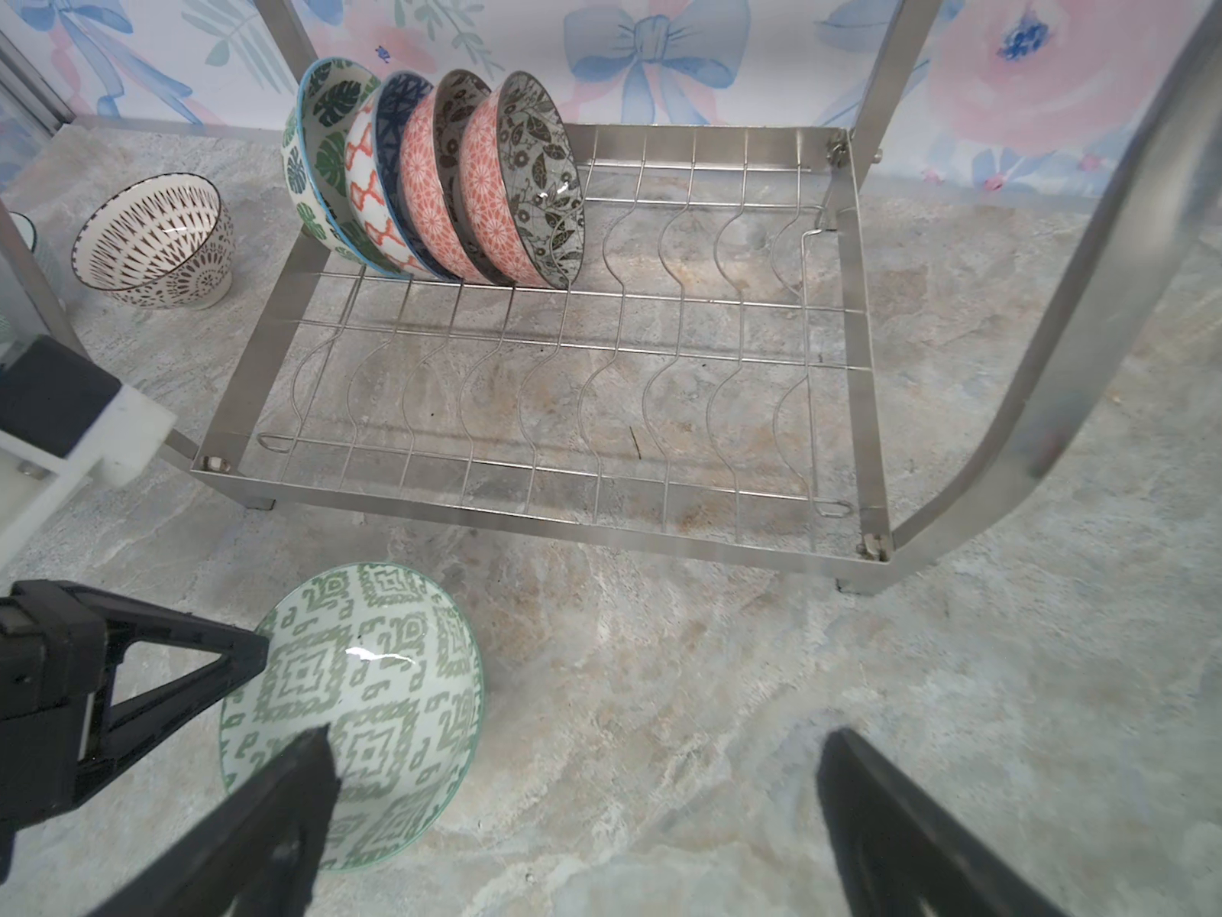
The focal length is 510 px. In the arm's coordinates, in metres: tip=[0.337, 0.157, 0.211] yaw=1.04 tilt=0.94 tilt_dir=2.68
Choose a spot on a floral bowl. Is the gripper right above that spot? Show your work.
Floral bowl: at (335, 87)
Where the gripper would land: (607, 741)
Gap right in the picture: about -0.152 m
Gap up in the picture: about 0.334 m
Picture right, in the arm's axes = (cos(yaw), sin(yaw)) = (cos(1.04), sin(1.04)) = (0.506, 0.862)
Picture up, in the arm's axes = (-sin(yaw), cos(yaw)) = (-0.862, 0.506)
Move = gap right * picture right + gap up * picture up = -0.152 * (0.506, 0.862) + 0.334 * (-0.862, 0.506) = (-0.365, 0.038) m
Target = tip + move = (0.337, 0.157) + (-0.365, 0.038) = (-0.028, 0.195) m
Length of the move = sqrt((-0.365)^2 + 0.038^2) = 0.367 m
Lined up (within 0.02 m)? 0.367 >= 0.02, so no
